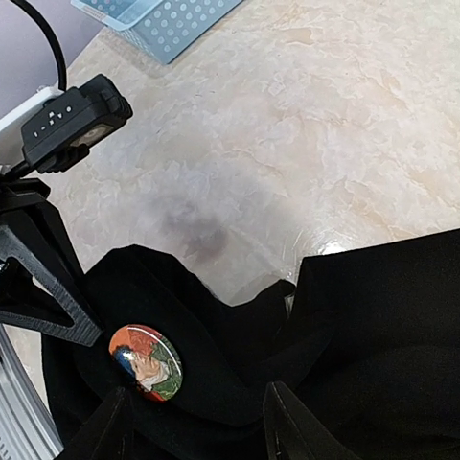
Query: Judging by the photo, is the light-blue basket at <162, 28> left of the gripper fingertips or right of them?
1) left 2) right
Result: 1
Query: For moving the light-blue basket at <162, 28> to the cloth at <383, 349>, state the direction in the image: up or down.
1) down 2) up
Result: 1
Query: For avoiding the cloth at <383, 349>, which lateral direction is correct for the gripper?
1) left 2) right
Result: 1
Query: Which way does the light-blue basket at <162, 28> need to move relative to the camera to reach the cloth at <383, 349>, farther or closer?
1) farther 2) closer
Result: 2
